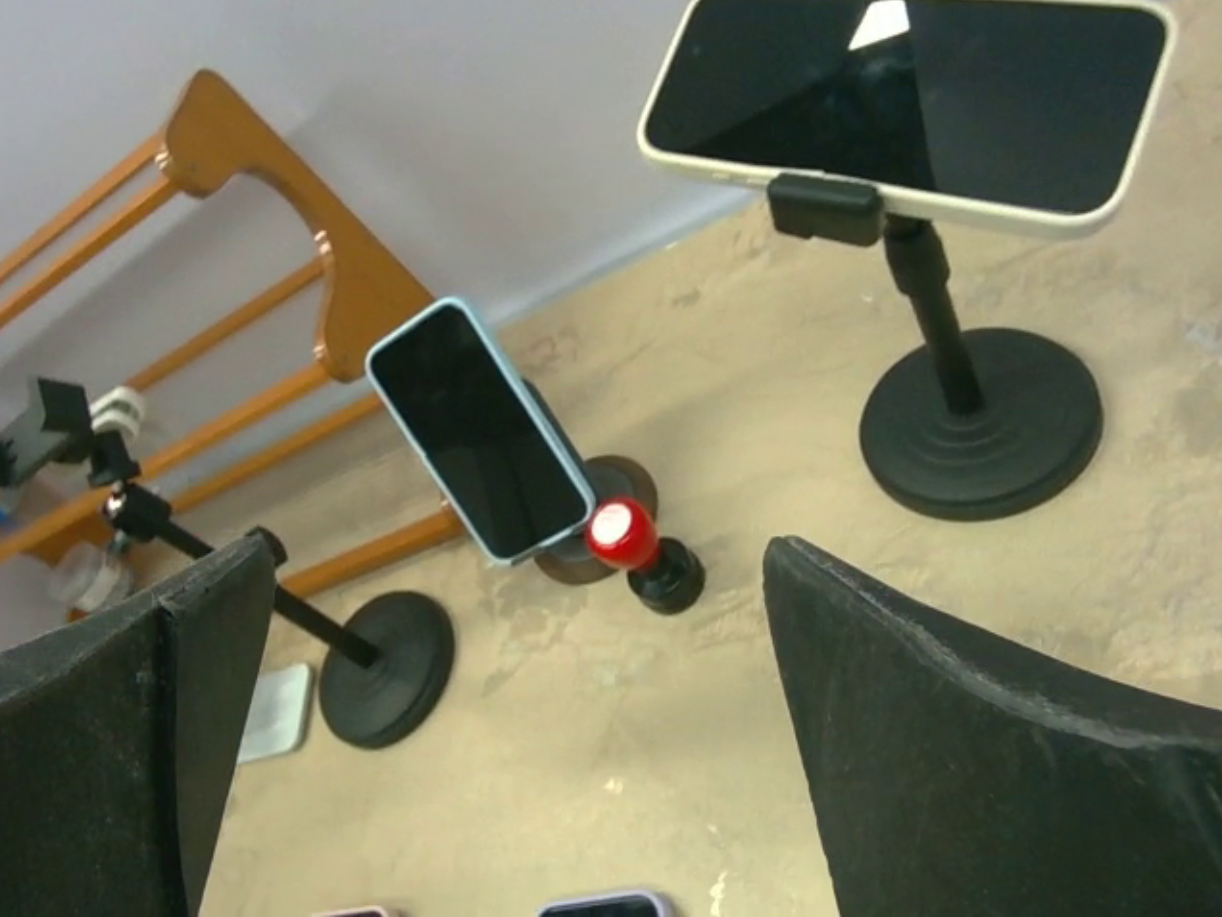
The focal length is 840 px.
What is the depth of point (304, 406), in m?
0.79
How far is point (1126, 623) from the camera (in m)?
0.35
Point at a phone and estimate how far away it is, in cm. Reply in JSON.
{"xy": [967, 100], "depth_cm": 25.1}
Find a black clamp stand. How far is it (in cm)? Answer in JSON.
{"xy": [982, 416], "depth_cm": 41.4}
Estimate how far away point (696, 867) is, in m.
0.40
